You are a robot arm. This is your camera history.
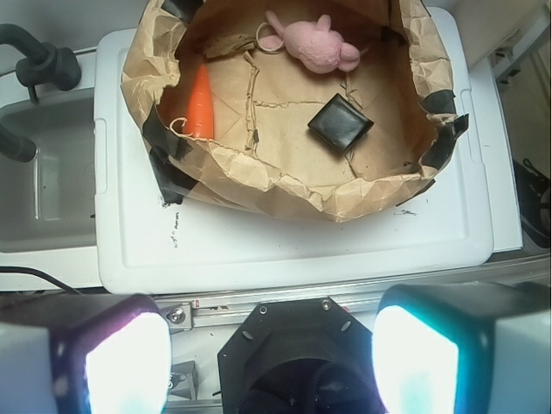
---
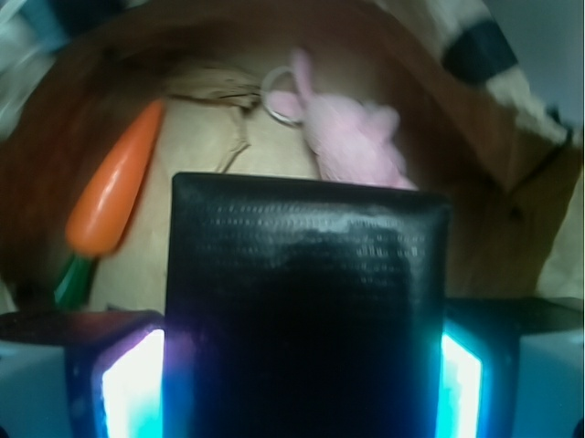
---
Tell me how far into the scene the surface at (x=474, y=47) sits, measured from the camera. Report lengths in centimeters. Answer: 7.8 cm
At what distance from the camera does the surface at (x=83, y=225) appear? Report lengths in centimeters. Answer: 16.3 cm
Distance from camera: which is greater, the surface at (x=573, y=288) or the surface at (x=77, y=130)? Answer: the surface at (x=77, y=130)
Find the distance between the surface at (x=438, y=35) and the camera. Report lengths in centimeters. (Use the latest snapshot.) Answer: 8.5 cm
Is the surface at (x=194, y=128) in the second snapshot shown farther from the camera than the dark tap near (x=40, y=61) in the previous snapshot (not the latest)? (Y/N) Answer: N
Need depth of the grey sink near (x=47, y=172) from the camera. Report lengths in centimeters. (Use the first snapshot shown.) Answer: 31.4 cm
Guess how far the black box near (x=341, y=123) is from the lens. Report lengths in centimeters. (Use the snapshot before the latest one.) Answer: 27.3 cm
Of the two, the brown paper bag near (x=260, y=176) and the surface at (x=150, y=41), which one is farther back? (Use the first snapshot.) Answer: the surface at (x=150, y=41)
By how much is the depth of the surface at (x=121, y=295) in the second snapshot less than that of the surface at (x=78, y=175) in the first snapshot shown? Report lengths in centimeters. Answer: 12.8 cm
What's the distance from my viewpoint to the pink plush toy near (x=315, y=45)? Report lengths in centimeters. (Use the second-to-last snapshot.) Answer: 26.7 cm
